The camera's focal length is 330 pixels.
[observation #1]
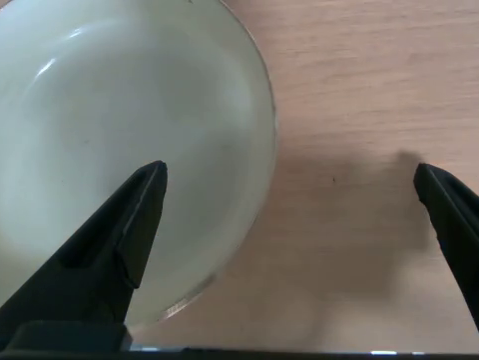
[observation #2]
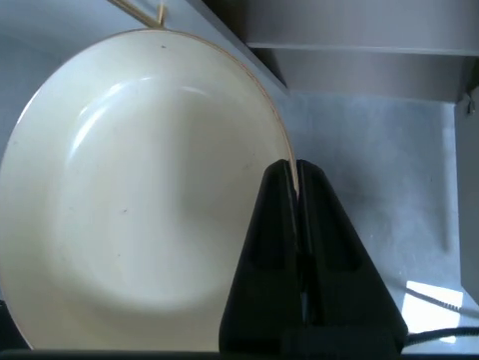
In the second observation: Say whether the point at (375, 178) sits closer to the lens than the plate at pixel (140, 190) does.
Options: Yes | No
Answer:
No
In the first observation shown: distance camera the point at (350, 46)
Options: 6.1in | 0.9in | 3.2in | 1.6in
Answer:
6.1in
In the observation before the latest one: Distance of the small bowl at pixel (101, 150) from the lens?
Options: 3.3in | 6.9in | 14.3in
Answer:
6.9in
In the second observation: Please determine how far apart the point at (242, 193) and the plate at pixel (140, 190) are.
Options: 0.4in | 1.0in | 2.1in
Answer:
2.1in
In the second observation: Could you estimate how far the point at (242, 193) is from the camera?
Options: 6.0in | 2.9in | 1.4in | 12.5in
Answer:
6.0in
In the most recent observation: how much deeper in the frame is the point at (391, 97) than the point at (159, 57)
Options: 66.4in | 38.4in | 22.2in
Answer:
22.2in
